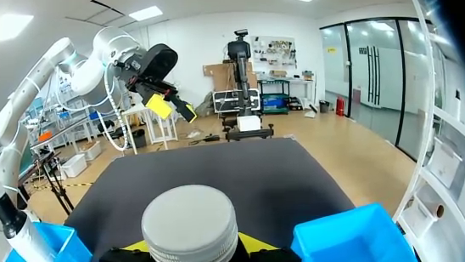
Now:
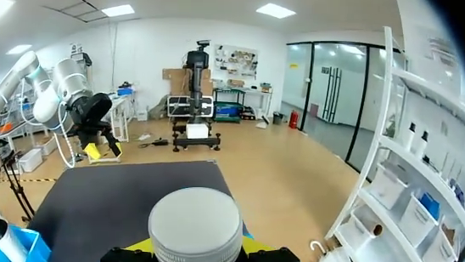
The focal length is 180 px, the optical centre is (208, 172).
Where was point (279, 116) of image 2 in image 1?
[326, 104]
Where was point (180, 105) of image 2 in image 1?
[226, 100]
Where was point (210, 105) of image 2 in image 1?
[257, 97]
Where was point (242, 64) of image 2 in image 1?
[281, 53]
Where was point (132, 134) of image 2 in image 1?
[181, 133]
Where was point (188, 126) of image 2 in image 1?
[239, 118]
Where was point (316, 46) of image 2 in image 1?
[349, 27]
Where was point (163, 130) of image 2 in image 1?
[212, 127]
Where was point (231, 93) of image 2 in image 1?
[275, 83]
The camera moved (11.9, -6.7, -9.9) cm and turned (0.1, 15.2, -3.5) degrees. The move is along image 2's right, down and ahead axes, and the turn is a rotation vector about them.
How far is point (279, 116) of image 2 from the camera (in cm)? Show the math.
In image 1: (326, 104)
Lens distortion: too large to triangulate
Depth by eye ≈ 400.2 cm
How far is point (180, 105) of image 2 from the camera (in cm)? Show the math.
In image 1: (226, 100)
Lens distortion: small
With the camera's turn undone = (226, 100) rotated by (-0.1, -15.2, 3.5) degrees = (182, 100)
Parallax in y = 100 - 105 = -5 px, too small to triangulate
Depth by eye ≈ 338.6 cm
